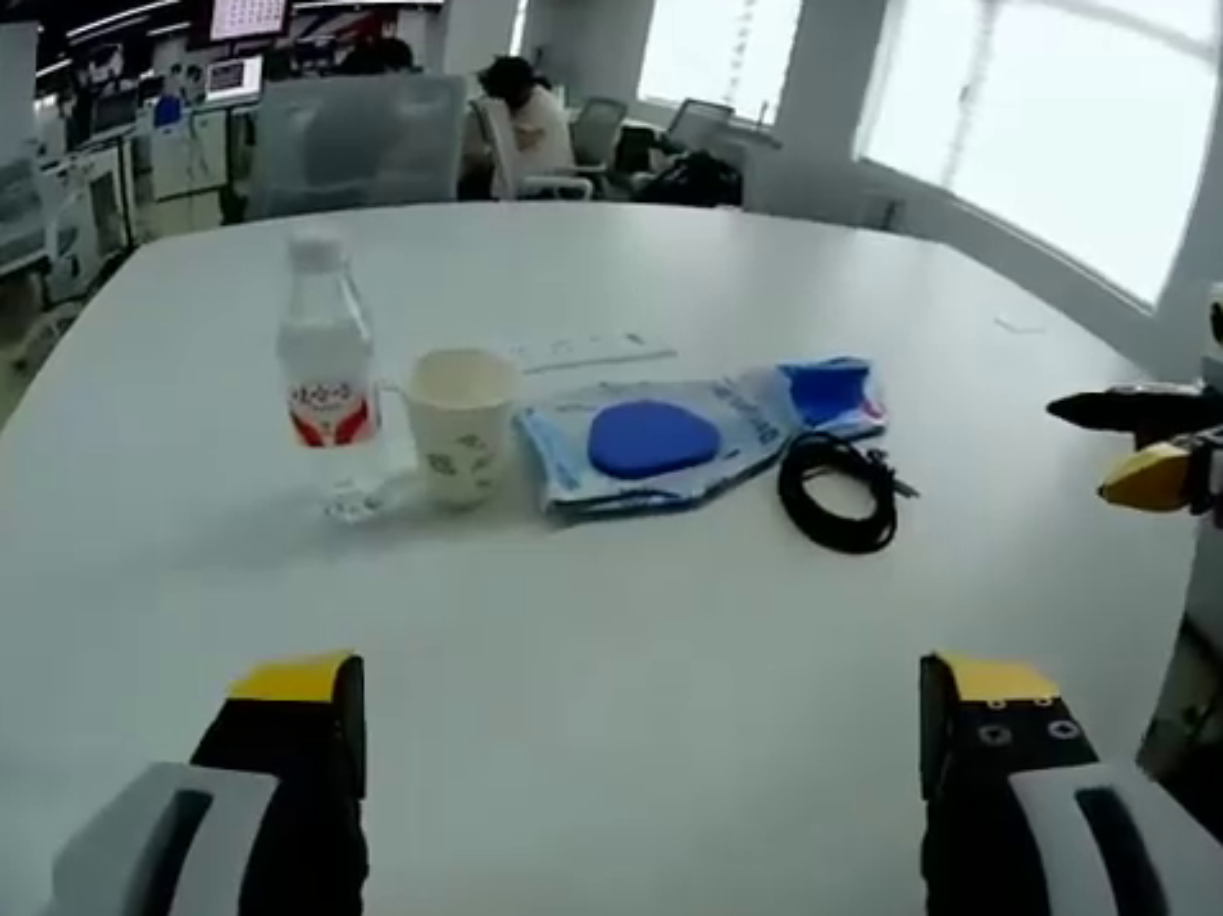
From one end to the other, the blue lid at (x=644, y=437) is roughly 103 mm.
Measured from the camera, the blue tissue pack is 425 mm away.
The distance from the blue lid at (x=644, y=437) to the paper cup at (x=467, y=434) is 143 mm.
The paper cup lies at roughly 307 mm from the camera.
